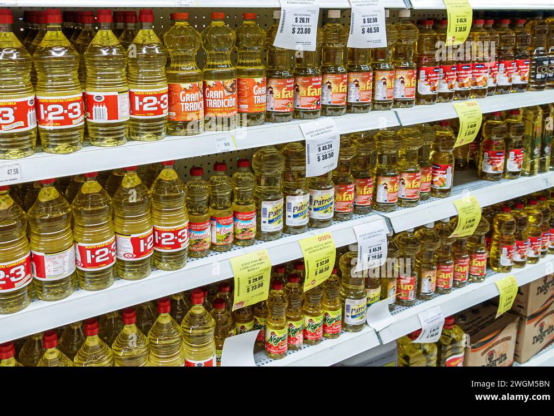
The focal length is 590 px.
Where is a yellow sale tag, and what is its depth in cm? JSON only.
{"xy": [250, 278], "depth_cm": 142.5}
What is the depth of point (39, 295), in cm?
126.4
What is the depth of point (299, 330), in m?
1.600
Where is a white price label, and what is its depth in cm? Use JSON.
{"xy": [320, 145], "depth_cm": 146.6}
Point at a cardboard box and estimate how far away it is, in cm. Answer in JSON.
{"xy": [539, 328], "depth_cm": 212.1}
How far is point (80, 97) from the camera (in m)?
1.238
